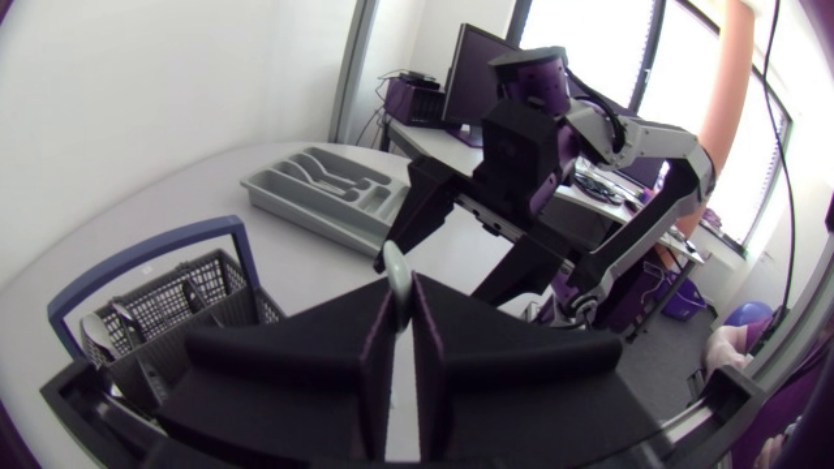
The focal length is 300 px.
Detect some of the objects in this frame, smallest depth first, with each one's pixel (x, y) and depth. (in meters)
1. gray cutlery tray: [335, 197], 0.601 m
2. black computer monitor: [471, 85], 1.195 m
3. black computer monitor: [644, 172], 1.431 m

